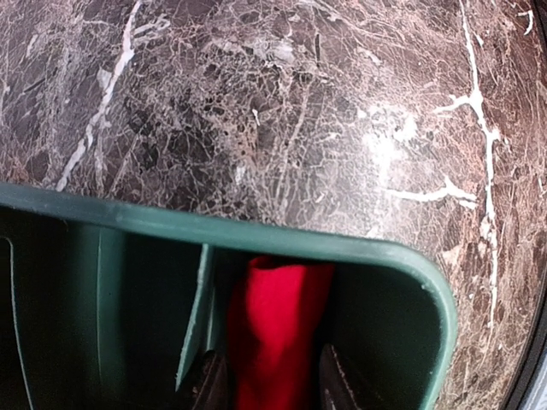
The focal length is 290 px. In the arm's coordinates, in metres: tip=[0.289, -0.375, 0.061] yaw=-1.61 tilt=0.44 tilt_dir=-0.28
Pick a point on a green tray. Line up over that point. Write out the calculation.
Green tray: pixel (122, 285)
Spot straight below the gripper: (260, 311)
Error right in the image ≈ -0.069 m
Error up in the image ≈ 0.015 m
Image right, in the arm's axes = (cos(yaw), sin(yaw)) = (cos(-1.61), sin(-1.61)) = (-0.039, -0.999)
Image up, in the arm's axes = (-sin(yaw), cos(yaw)) = (0.999, -0.039)
Move = error right * image right + error up * image up = -0.069 * (-0.039, -0.999) + 0.015 * (0.999, -0.039) = (0.018, 0.068) m
New position = tip + move = (0.289, -0.375) + (0.018, 0.068) = (0.307, -0.307) m
Distance to move = sqrt(0.018^2 + 0.068^2) = 0.070 m
Lined up before moving (within 0.02 m)? 0.070 >= 0.02, so no
